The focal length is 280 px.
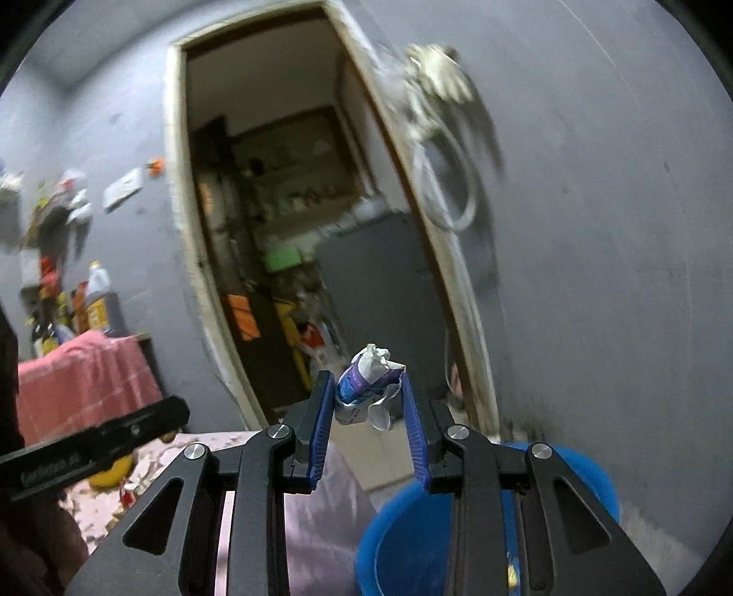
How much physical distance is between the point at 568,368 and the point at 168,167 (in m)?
1.26

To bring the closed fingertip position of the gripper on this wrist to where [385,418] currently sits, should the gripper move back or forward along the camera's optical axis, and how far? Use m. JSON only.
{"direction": "back", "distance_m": 0.021}

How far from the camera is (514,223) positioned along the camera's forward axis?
595mm

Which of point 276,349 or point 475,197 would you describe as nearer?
point 475,197

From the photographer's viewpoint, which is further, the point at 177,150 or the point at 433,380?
the point at 433,380

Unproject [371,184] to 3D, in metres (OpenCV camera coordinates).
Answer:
(0.054, -0.834, 1.827)

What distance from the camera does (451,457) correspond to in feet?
0.23

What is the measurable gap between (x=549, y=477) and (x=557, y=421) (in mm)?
794

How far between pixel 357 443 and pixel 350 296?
25.23 inches

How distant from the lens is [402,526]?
0.26m

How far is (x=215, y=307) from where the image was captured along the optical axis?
728mm

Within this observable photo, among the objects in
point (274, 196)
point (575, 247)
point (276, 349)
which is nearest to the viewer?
point (575, 247)

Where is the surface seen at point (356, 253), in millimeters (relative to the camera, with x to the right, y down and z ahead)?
(-27, -204, 1100)

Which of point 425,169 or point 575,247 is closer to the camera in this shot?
point 575,247

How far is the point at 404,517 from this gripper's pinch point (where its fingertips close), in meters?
0.27

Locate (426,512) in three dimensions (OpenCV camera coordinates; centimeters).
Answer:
(8.1, 26.7, 28.6)

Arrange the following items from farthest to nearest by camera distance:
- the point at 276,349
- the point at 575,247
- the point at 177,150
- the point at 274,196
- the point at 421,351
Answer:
the point at 274,196, the point at 276,349, the point at 421,351, the point at 177,150, the point at 575,247

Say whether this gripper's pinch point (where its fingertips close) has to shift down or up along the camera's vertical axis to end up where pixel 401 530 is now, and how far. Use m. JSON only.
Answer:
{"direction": "down", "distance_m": 0.234}

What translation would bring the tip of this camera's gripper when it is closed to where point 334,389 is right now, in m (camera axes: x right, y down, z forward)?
(-0.013, -0.002, -0.017)

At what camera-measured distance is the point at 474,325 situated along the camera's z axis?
0.79 m

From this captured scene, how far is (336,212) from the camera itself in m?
1.99

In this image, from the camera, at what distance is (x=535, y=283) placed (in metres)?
0.59

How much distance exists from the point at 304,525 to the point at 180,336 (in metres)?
0.69

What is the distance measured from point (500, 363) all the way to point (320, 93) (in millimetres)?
2122

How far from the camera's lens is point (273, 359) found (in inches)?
60.01

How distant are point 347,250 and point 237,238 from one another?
0.77 metres

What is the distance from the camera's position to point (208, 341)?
27.84 inches
